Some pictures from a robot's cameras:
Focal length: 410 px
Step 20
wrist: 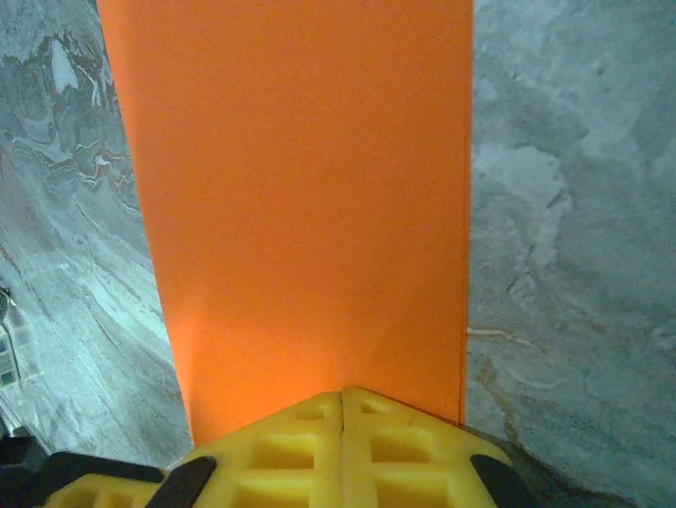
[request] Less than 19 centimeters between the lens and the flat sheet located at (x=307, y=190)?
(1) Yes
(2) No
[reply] (1) Yes
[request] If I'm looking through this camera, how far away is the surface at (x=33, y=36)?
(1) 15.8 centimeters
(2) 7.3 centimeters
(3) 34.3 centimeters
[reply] (1) 15.8 centimeters
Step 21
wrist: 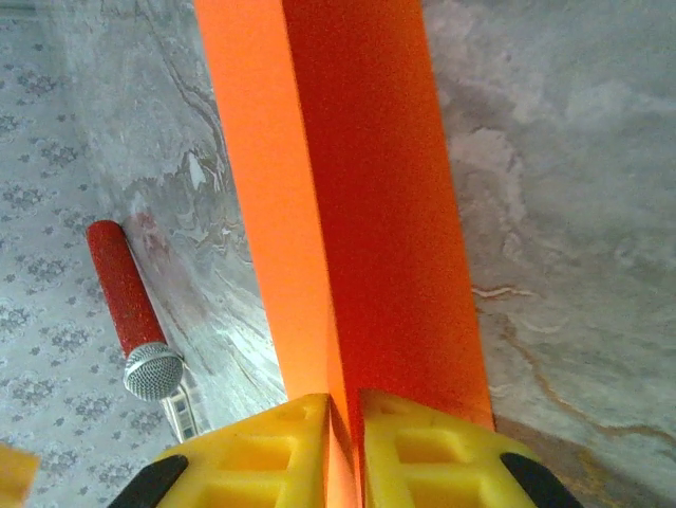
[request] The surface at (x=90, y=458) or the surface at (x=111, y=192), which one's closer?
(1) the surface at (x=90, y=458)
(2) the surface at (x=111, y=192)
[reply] (2) the surface at (x=111, y=192)
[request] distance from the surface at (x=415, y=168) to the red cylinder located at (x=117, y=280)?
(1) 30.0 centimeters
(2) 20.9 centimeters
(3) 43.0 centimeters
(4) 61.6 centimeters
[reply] (3) 43.0 centimeters
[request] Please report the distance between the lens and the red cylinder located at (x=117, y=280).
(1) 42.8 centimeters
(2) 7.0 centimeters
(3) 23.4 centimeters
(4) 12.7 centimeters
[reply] (1) 42.8 centimeters
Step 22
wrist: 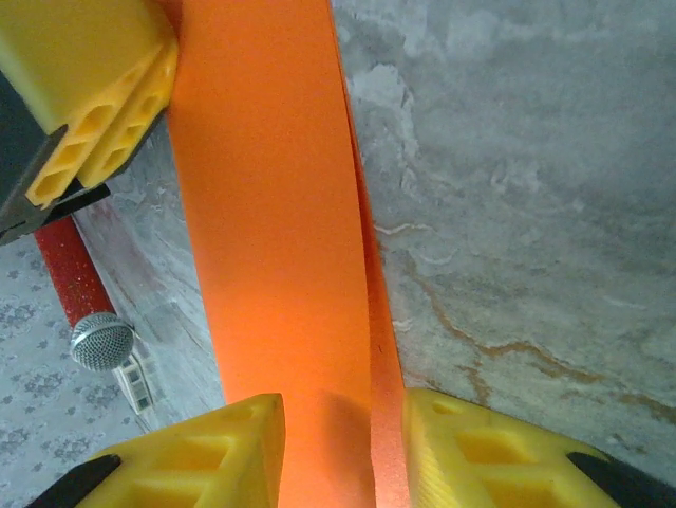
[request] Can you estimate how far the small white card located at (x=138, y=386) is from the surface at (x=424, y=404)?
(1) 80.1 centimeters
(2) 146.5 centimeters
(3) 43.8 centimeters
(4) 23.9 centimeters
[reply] (3) 43.8 centimeters
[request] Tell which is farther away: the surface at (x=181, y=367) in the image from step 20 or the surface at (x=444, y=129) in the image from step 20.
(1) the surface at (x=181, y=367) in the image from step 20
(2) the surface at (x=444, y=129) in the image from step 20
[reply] (1) the surface at (x=181, y=367) in the image from step 20
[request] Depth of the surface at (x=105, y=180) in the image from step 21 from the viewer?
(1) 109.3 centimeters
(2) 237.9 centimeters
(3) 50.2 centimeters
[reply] (3) 50.2 centimeters
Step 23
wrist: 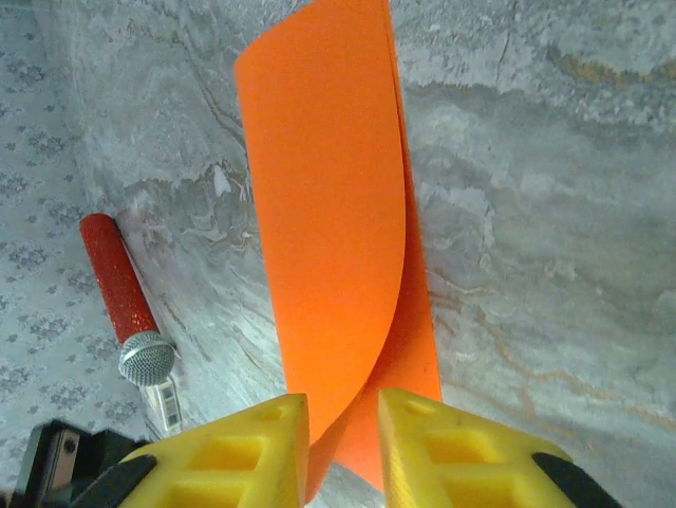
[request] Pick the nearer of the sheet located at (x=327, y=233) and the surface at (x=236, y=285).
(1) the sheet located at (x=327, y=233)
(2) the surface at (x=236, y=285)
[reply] (1) the sheet located at (x=327, y=233)
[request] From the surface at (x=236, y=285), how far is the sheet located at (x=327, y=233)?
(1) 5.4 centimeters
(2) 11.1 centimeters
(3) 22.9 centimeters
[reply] (2) 11.1 centimeters
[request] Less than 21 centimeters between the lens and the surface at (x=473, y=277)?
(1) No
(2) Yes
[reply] (2) Yes
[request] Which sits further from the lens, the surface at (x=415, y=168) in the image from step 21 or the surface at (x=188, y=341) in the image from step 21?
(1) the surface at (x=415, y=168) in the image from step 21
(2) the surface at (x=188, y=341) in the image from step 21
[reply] (2) the surface at (x=188, y=341) in the image from step 21
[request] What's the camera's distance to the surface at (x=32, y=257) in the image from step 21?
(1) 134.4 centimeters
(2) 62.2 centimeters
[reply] (2) 62.2 centimeters
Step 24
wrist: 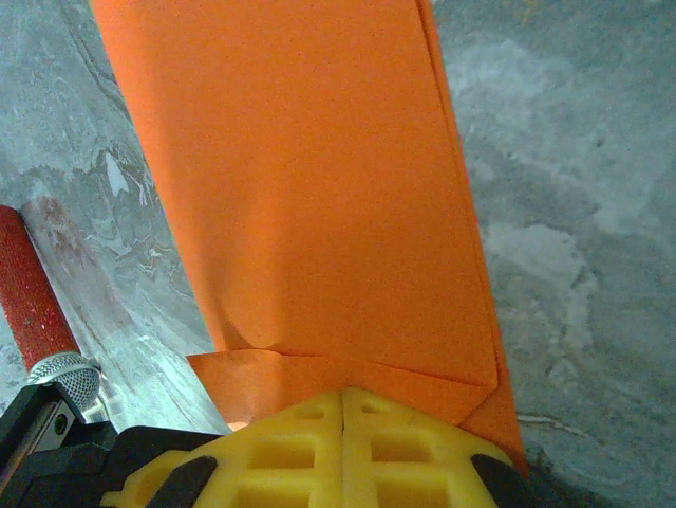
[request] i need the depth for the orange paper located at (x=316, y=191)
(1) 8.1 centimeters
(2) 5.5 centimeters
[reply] (1) 8.1 centimeters
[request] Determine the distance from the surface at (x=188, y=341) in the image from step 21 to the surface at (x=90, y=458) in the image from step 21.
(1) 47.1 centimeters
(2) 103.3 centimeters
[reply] (1) 47.1 centimeters
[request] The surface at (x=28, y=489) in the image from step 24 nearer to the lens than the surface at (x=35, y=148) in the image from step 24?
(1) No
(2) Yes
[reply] (2) Yes
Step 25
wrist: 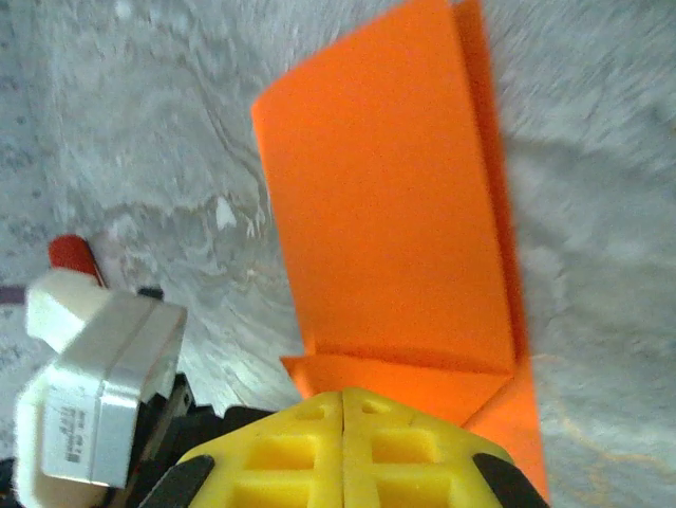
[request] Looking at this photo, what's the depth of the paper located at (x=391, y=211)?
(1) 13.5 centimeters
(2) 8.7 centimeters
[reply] (1) 13.5 centimeters
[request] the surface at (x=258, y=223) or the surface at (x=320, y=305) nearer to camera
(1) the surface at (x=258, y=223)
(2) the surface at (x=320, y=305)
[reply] (2) the surface at (x=320, y=305)
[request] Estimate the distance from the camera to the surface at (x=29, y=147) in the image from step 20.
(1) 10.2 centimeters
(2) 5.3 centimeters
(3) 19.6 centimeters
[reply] (3) 19.6 centimeters
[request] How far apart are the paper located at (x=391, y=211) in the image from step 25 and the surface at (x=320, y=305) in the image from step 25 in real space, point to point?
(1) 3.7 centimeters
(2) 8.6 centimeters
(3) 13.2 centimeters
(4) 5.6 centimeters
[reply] (4) 5.6 centimeters
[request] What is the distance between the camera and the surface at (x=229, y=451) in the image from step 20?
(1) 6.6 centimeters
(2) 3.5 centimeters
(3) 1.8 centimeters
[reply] (1) 6.6 centimeters
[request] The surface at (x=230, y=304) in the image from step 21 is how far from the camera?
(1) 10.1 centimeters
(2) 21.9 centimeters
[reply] (2) 21.9 centimeters
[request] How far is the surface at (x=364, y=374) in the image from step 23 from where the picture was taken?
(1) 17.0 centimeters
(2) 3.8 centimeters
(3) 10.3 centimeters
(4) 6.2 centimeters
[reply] (1) 17.0 centimeters
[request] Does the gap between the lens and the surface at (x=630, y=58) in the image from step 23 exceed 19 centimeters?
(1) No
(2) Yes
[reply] (1) No
